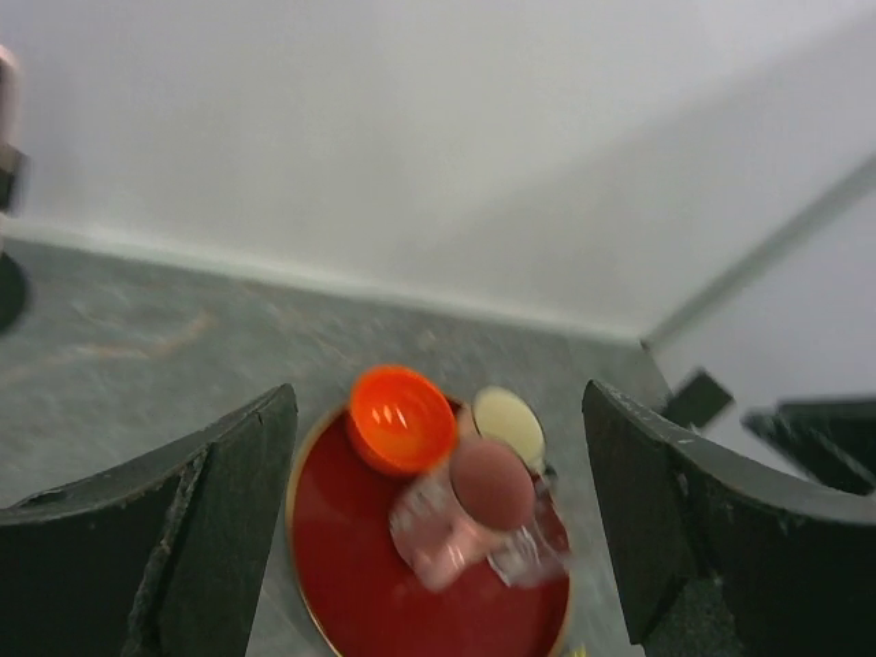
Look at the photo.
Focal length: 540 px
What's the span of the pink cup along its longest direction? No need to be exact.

136 mm

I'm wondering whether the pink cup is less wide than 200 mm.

Yes

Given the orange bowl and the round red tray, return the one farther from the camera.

The orange bowl

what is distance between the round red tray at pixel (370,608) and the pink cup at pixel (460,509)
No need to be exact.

124 mm

